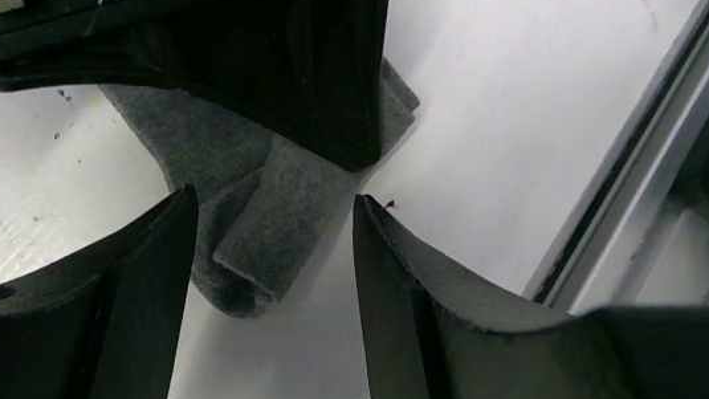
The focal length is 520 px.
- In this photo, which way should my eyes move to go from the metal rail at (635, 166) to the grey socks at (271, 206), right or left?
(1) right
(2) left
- 2
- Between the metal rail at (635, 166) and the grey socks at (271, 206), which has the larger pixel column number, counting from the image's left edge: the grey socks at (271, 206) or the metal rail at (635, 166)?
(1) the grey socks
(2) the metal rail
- 2
